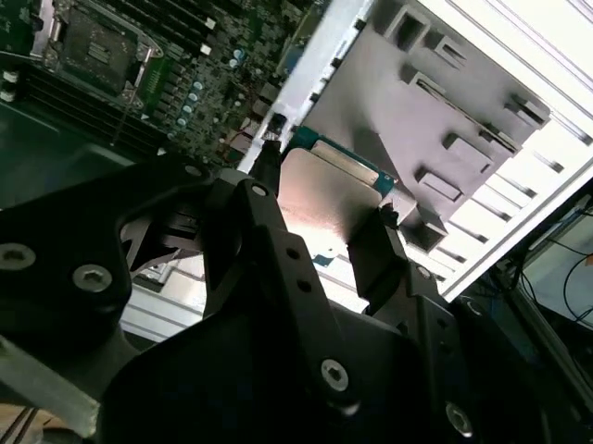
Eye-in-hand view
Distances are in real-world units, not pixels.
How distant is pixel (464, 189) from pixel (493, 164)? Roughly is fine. 43mm
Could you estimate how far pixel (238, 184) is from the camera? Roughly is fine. 112mm
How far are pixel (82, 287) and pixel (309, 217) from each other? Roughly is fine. 97mm
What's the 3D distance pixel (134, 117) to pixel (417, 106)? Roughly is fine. 290mm
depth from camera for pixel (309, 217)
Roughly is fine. 149mm
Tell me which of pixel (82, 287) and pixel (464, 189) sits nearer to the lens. Pixel (82, 287)
